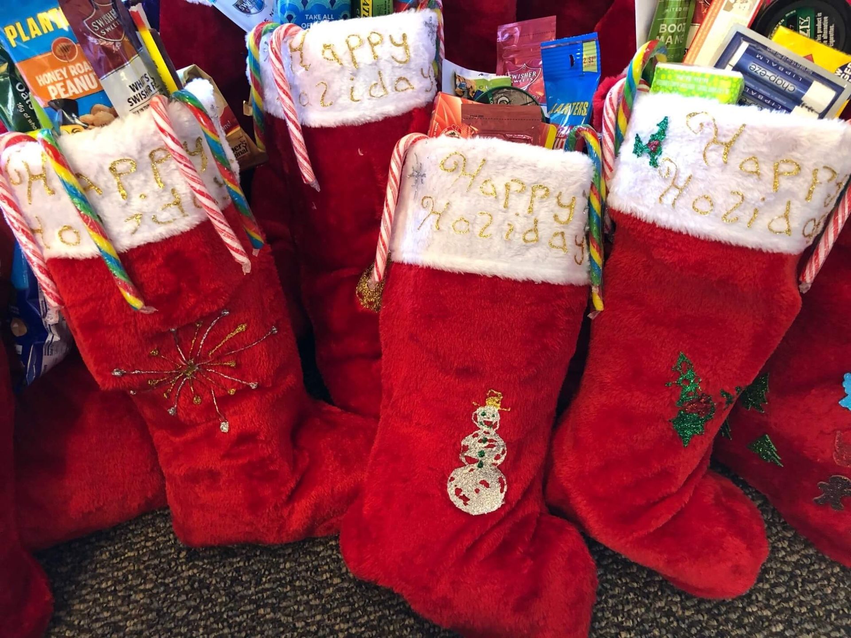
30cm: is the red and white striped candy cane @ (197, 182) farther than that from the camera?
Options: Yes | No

Yes

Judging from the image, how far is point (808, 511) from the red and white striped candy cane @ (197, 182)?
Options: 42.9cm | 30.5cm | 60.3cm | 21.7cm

60.3cm

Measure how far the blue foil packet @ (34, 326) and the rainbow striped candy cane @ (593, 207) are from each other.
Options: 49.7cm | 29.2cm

49.7cm

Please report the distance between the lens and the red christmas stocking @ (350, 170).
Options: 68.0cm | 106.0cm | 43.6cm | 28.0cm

68.0cm

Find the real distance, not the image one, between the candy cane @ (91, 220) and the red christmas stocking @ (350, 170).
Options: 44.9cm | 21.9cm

21.9cm

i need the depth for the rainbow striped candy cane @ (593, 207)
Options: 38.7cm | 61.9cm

61.9cm

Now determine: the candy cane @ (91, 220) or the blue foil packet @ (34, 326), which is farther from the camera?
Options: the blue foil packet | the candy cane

the blue foil packet

